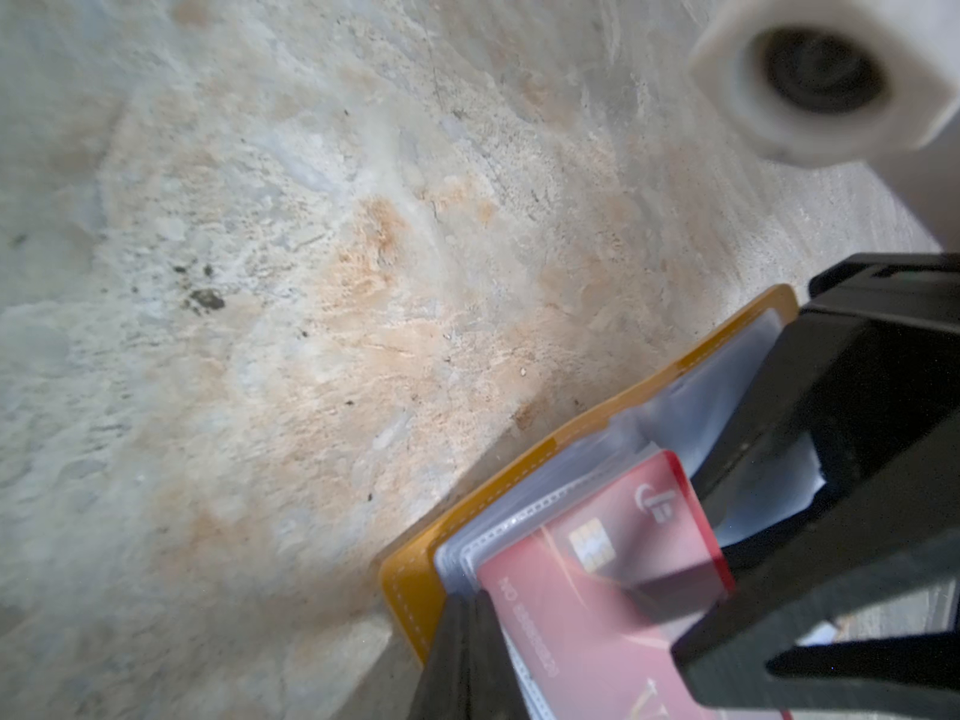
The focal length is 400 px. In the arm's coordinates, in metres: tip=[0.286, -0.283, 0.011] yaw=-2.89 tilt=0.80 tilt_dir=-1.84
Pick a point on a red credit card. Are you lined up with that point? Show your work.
Red credit card: pixel (590, 579)
Where the gripper would land if it went straight down: (447, 607)
Gap right in the image ~ 0.024 m
Gap up in the image ~ 0.008 m
Image right, in the arm's axes = (cos(yaw), sin(yaw)) = (cos(-2.89), sin(-2.89)) = (-0.969, -0.249)
Image up, in the arm's axes = (-sin(yaw), cos(yaw)) = (0.249, -0.969)
Move = gap right * image right + gap up * image up = 0.024 * (-0.969, -0.249) + 0.008 * (0.249, -0.969) = (-0.021, -0.014) m
New position = tip + move = (0.286, -0.283) + (-0.021, -0.014) = (0.265, -0.297) m
Distance to move = sqrt((-0.021)**2 + (-0.014)**2) = 0.025 m
Lined up (within 0.02 m)? 0.025 >= 0.02, so no
